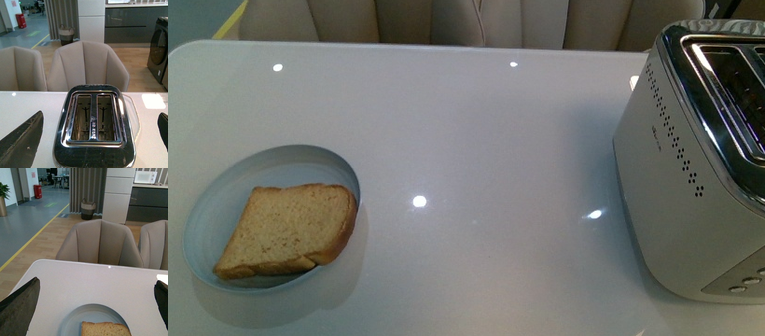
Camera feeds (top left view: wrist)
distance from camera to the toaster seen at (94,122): 29.8 cm.
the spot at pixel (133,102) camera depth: 62.7 cm.
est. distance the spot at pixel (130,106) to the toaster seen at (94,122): 36.8 cm.
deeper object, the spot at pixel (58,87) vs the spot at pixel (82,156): The spot at pixel (58,87).
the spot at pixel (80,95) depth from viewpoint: 39.2 cm.
